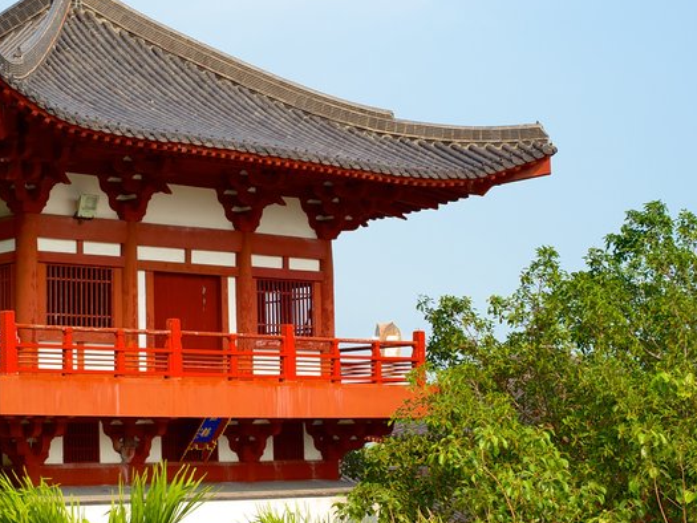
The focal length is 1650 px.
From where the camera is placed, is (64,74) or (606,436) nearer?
(606,436)

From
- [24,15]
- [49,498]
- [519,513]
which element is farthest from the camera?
[24,15]

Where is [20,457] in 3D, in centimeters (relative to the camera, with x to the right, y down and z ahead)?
(-391, 234, 1955)

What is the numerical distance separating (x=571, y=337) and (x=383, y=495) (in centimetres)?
286

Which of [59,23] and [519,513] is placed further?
[59,23]

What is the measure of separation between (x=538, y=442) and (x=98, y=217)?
6.49m

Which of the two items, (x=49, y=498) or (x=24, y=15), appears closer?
(x=49, y=498)

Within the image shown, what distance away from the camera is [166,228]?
21497 millimetres

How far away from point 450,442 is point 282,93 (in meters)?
8.11

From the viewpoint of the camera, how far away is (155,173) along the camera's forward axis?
20.7 meters

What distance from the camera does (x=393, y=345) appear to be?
2179cm

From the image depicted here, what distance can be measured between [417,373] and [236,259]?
136 inches

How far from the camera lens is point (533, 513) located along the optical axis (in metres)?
17.5

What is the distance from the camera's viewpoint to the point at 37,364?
18.9 m

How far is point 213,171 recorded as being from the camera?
21.5 m

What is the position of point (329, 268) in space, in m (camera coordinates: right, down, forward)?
(-0.26, 0.10, 23.19)

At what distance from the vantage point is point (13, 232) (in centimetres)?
2040

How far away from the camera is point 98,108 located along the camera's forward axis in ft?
67.6

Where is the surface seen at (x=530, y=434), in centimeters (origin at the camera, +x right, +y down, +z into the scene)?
(198, 188, 1805)

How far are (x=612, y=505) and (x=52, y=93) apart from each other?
8.52 m

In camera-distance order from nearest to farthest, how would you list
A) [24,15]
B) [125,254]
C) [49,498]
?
[49,498] → [125,254] → [24,15]

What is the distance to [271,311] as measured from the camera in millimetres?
22608

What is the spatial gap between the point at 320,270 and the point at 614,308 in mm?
5193
